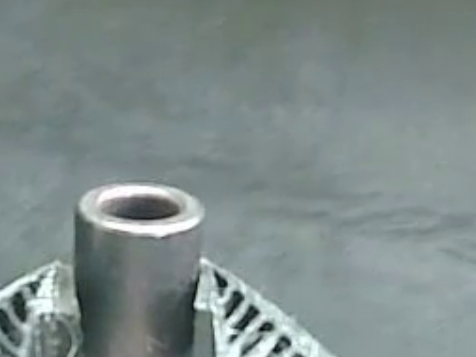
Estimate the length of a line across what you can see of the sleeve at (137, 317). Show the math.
Physical size: about 1.6 cm
Edges: (79, 313), (194, 321)
Size in the image = sqrt((194 - 79)^2 + (321 - 313)^2) = 115 px
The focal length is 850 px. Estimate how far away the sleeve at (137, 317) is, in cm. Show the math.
Distance from the camera = focal length * physical size / size in the image = 850 * 1.6 / 115 = 11.8 cm
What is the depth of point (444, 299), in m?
0.277
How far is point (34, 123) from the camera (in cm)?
26.5
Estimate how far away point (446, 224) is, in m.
0.290
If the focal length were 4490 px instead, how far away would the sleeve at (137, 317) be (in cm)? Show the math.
Distance from the camera = focal length * physical size / size in the image = 4490 * 1.6 / 115 = 62.5 cm
